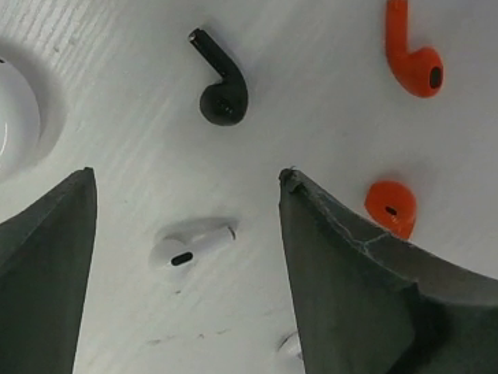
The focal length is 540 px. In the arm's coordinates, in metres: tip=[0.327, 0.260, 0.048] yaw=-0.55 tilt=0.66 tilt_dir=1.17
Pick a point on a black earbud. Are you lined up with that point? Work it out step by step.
Black earbud: pixel (223, 100)
Spot straight below the gripper: (200, 143)
Gap right in the image ≈ 0.008 m
Gap up in the image ≈ 0.017 m
Image right, in the arm's axes = (cos(yaw), sin(yaw)) = (cos(-0.55), sin(-0.55)) = (0.853, -0.523)
Image up, in the arm's axes = (-sin(yaw), cos(yaw)) = (0.523, 0.853)
Move = gap right × image right + gap up × image up = 0.008 × (0.853, -0.523) + 0.017 × (0.523, 0.853) = (0.016, 0.010) m
Goal = tip + move = (0.327, 0.260) + (0.016, 0.010) = (0.343, 0.270) m
Length of the move = √(0.016² + 0.010²) = 0.019 m
Lined up (within 0.02 m)? 0.019 < 0.02, so yes
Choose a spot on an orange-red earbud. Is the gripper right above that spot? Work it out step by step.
Orange-red earbud: pixel (417, 70)
Spot straight below the gripper: (200, 143)
Gap right in the image ≈ 0.067 m
Gap up in the image ≈ 0.029 m
Image right, in the arm's axes = (cos(yaw), sin(yaw)) = (cos(-0.55), sin(-0.55)) = (0.853, -0.523)
Image up, in the arm's axes = (-sin(yaw), cos(yaw)) = (0.523, 0.853)
Move = gap right × image right + gap up × image up = 0.067 × (0.853, -0.523) + 0.029 × (0.523, 0.853) = (0.072, -0.010) m
Goal = tip + move = (0.327, 0.260) + (0.072, -0.010) = (0.399, 0.250) m
Length of the move = √(0.072² + (-0.010)²) = 0.073 m
Lined up (within 0.02 m)? 0.073 ≥ 0.02, so no
